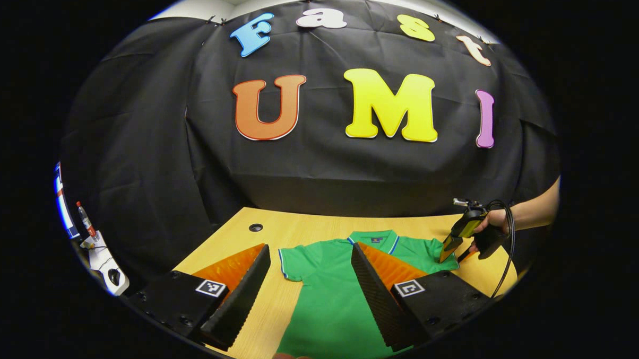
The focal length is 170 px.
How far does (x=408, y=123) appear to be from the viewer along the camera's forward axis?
0.191 metres

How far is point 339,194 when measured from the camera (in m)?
0.235

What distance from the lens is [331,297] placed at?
0.109m

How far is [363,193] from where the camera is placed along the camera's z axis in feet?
0.752

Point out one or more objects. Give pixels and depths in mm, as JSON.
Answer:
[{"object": "green polo shirt", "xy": [329, 297], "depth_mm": 109}, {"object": "wooden table", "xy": [300, 231], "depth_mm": 212}]

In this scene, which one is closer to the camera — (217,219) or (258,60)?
(258,60)

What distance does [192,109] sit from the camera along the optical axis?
0.197 m

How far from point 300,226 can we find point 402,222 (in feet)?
0.484

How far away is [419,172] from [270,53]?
30.3 centimetres

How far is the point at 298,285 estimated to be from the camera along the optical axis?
0.412ft

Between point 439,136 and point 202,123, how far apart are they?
35.9 cm

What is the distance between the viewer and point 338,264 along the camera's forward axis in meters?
0.149

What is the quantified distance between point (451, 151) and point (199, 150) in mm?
396

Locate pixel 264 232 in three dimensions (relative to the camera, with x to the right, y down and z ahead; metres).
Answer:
(-0.073, 0.080, 0.206)

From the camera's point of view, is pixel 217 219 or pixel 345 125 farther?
pixel 217 219

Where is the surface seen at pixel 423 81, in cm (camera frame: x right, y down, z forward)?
(14.9, -15.7, 16.9)

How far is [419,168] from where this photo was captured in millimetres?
207
